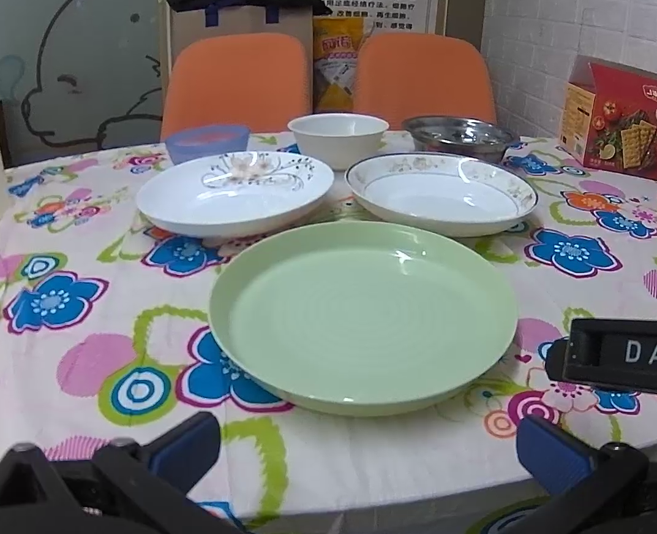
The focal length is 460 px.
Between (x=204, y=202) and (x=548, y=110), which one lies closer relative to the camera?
(x=204, y=202)

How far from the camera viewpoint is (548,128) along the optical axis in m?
1.067

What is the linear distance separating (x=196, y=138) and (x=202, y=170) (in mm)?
105

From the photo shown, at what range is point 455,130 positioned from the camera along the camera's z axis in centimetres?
56.8

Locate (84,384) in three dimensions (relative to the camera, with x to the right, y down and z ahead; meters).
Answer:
(-0.142, 0.064, 0.230)

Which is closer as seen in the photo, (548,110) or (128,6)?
(548,110)

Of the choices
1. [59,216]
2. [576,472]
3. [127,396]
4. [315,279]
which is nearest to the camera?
[576,472]

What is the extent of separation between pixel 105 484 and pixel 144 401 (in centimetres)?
15.2

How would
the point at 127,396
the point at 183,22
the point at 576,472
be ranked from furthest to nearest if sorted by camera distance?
the point at 183,22 > the point at 127,396 > the point at 576,472

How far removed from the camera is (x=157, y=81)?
1.488 meters

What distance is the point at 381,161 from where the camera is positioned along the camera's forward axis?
0.464 m

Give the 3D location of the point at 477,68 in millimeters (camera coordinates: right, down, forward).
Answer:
(381, -533, 1084)

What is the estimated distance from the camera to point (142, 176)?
1.730 feet

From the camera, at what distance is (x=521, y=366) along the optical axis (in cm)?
23.8

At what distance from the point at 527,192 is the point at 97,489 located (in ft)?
1.360

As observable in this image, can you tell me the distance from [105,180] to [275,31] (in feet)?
3.064

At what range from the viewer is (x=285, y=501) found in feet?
0.565

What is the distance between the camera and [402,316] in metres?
0.281

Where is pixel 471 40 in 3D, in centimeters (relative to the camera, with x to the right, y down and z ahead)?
(49.0, -82.7, 144.5)

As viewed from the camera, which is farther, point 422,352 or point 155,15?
point 155,15

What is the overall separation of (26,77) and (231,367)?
180.4 centimetres

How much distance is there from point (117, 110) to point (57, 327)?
5.006 ft

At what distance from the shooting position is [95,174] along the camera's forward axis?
55.6 cm
